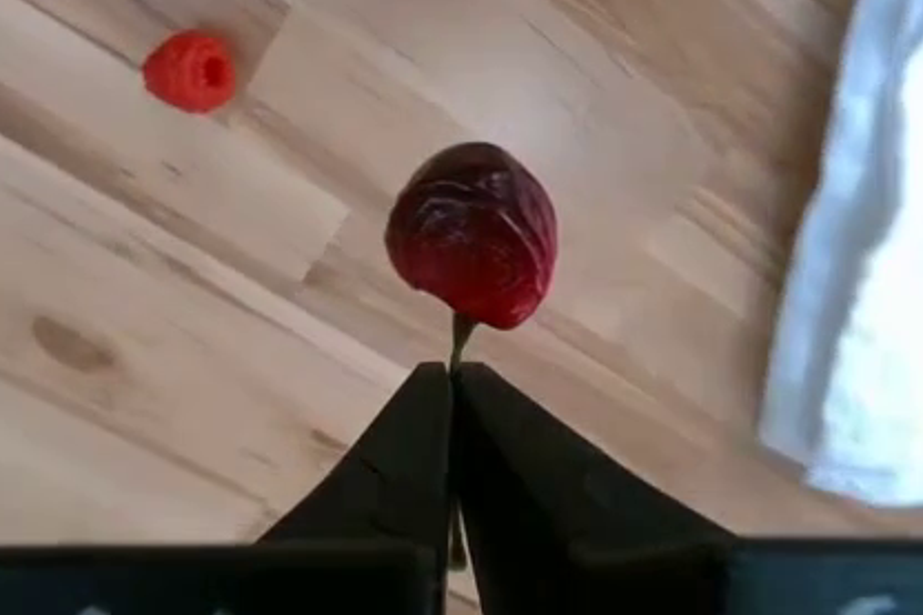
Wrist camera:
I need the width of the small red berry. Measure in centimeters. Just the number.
2.7
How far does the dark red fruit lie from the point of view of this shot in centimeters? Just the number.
10.4
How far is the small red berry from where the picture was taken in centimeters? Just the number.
20.3
